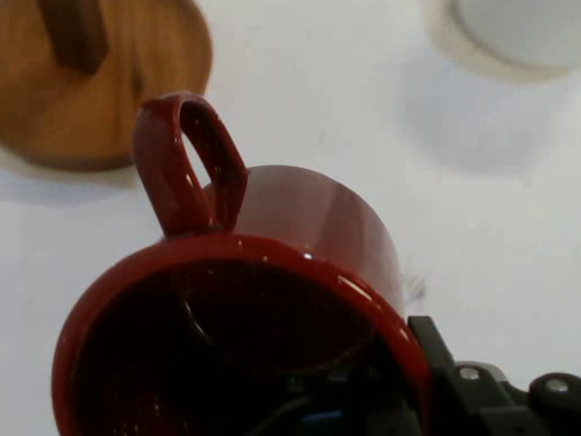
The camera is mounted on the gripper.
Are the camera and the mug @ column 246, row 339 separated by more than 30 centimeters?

No.

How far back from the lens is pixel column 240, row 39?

42.4 centimeters.

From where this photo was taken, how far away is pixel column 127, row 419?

17.8 centimeters.

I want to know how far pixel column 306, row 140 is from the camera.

39.3 centimeters.

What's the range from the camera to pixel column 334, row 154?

38.9 centimeters.

